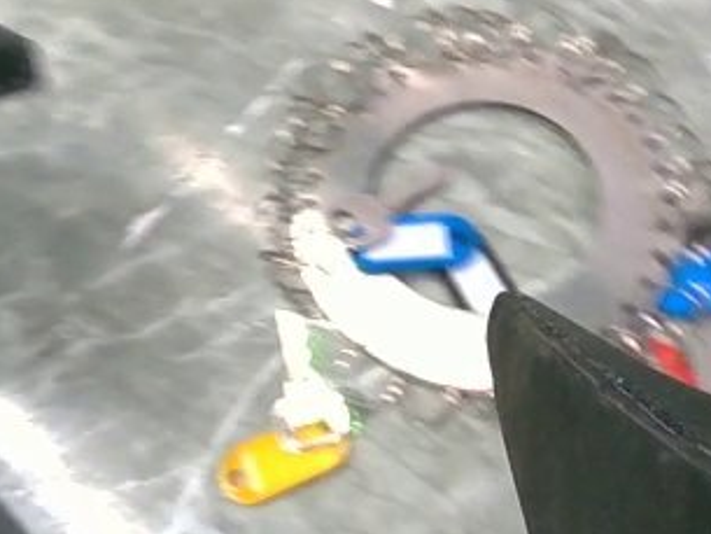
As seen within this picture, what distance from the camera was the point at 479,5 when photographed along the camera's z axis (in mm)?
385

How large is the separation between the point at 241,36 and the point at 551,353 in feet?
0.987

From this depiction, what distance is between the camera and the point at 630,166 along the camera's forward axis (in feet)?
1.166

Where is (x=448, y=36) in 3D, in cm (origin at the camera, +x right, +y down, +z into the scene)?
(3.8, -9.6, 38.2)

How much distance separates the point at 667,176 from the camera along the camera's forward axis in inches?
13.88

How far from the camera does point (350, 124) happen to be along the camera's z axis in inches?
14.74

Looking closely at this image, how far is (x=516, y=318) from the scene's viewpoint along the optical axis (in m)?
0.143

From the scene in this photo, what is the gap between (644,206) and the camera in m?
0.350

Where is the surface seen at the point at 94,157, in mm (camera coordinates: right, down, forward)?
(-112, -47, 384)

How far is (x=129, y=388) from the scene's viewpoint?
13.80 inches

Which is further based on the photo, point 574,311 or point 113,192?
point 113,192

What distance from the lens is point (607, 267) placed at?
1.131 feet

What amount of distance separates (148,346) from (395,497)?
4.31 inches

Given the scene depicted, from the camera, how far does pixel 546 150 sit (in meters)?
0.362

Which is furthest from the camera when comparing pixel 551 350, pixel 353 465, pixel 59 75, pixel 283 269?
pixel 59 75

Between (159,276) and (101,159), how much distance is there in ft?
0.201

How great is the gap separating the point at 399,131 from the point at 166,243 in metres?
0.104

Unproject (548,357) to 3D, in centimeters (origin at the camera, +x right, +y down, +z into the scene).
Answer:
(2.5, 1.2, 12.7)

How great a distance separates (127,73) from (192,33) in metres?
0.034

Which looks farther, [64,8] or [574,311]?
[64,8]

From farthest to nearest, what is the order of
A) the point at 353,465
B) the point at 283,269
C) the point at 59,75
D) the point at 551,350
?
the point at 59,75, the point at 283,269, the point at 353,465, the point at 551,350

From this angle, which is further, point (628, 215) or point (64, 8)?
point (64, 8)

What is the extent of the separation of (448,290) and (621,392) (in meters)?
0.243
